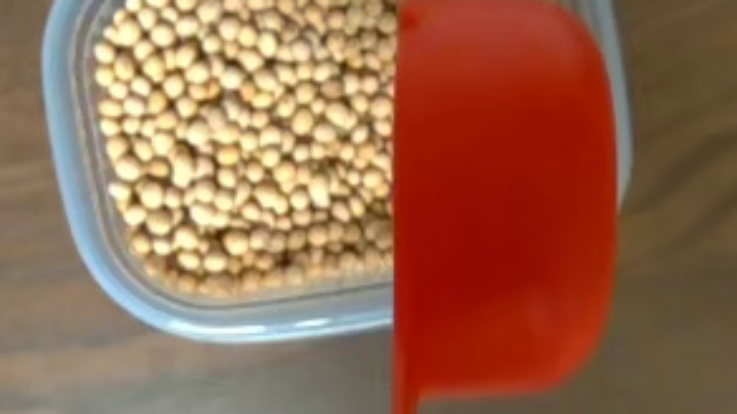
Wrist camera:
Prompt: Is the distance from the camera to the surface at (316,405) greater than the distance to the surface at (551,46)? True or false?
Response: True

Prompt: what depth is the surface at (554,266) at
Answer in a sentence.
Response: The camera sees the surface at (554,266) at a depth of 0.104 m.

Prompt: Give the 3D distance separating the surface at (551,46) and the surface at (379,34). Answer in a sentence.
Response: The Euclidean distance from the surface at (551,46) to the surface at (379,34) measures 0.148 m.

